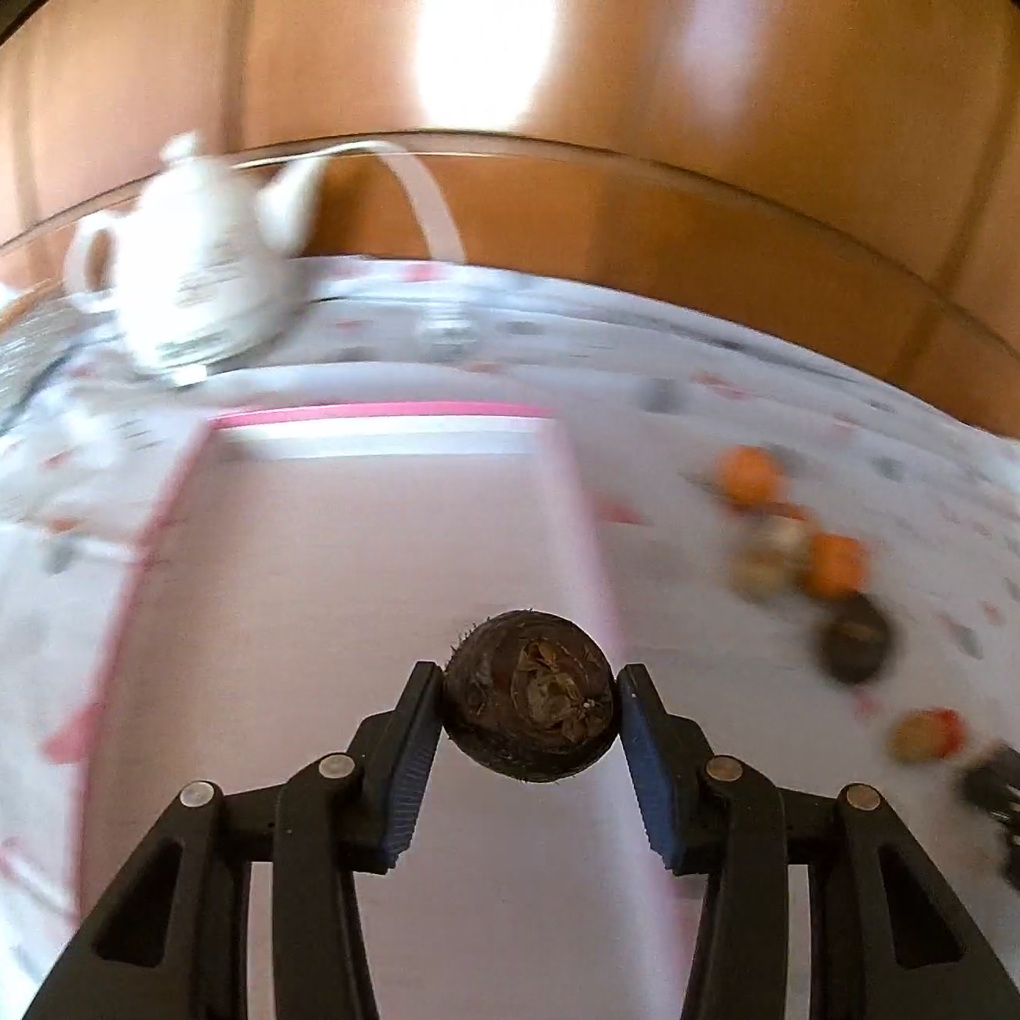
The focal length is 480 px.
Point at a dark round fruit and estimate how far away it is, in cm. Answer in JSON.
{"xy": [530, 697], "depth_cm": 10.1}
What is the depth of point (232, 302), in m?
0.26
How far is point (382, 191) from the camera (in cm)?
33.4
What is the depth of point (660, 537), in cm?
24.1
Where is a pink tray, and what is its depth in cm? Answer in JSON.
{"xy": [344, 566], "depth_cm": 19.8}
